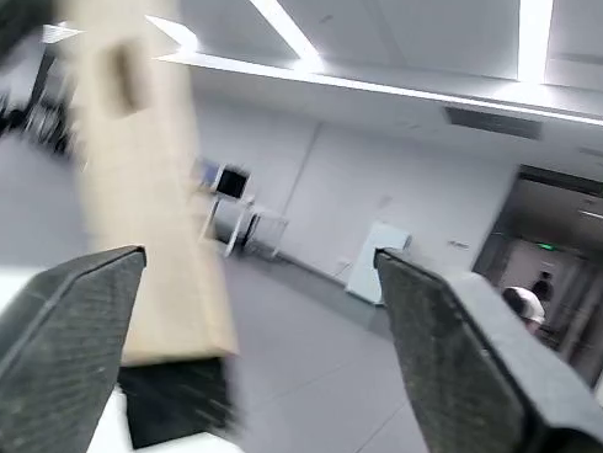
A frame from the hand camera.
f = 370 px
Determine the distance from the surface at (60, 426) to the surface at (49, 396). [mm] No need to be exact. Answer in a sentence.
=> Going straight from the surface at (60, 426) to the surface at (49, 396) covers 8mm.
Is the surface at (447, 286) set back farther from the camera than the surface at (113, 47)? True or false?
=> False
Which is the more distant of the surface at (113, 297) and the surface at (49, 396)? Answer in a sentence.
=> For the surface at (113, 297) versus the surface at (49, 396), the deeper object is the surface at (113, 297).
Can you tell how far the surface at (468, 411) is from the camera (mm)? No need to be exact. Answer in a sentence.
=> Seen from the camera, the surface at (468, 411) lies at a depth of 68mm.
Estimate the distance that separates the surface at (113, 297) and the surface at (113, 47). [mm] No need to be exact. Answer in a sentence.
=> A straight line from the surface at (113, 297) to the surface at (113, 47) would be 120mm long.
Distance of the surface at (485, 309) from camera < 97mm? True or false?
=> True
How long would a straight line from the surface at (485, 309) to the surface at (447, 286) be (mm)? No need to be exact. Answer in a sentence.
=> In the real scene, the surface at (485, 309) and the surface at (447, 286) are separated by 7mm, point to point.
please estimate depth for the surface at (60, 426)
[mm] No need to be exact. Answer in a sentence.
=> The depth of the surface at (60, 426) is 65mm.
